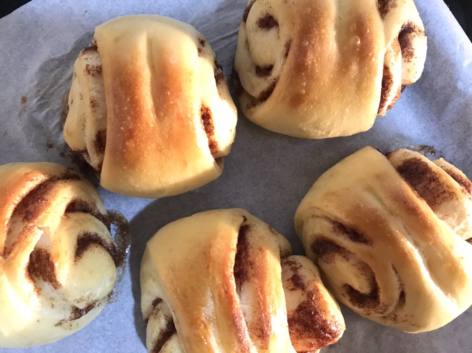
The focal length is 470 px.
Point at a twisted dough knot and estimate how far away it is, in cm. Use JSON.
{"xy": [150, 107], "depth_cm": 22.2}
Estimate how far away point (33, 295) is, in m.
0.218
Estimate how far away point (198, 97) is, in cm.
22.8
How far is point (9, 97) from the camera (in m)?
0.267
